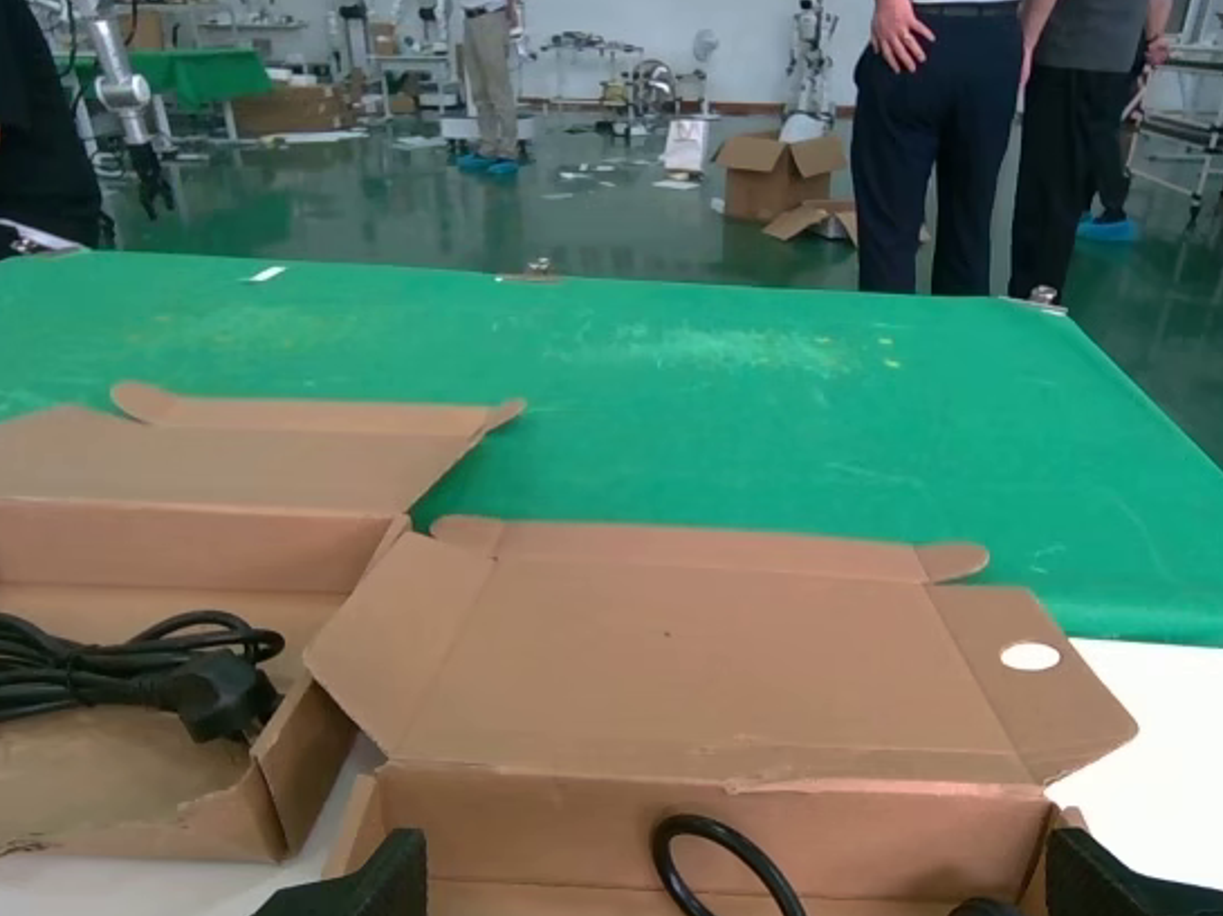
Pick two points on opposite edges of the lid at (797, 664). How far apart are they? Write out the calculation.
Physical size ≈ 31.6 cm
Endpoints: (320, 636), (1097, 682)
Size in pixels = sqrt((1097 - 320)^2 + (682 - 636)^2) = 778 px
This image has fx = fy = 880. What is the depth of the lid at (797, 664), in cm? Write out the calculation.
Depth = focal length * physical size / size in pixels = 880 * 31.6 / 778 = 35.7 cm
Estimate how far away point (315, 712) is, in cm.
34.3
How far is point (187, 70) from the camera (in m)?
5.397
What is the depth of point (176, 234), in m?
3.744
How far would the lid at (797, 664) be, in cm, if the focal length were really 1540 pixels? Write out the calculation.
Depth = focal length * physical size / size in pixels = 1540 * 31.6 / 778 = 62.6 cm
